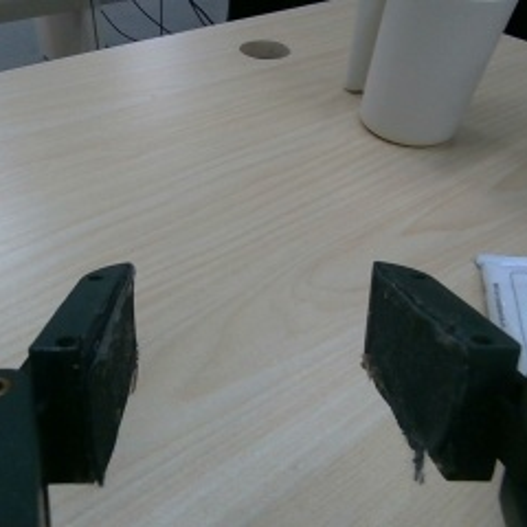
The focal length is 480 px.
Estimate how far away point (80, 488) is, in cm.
16.8
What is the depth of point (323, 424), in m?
0.188
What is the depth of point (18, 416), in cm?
6.2
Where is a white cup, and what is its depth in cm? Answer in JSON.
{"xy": [440, 34], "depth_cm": 27.9}
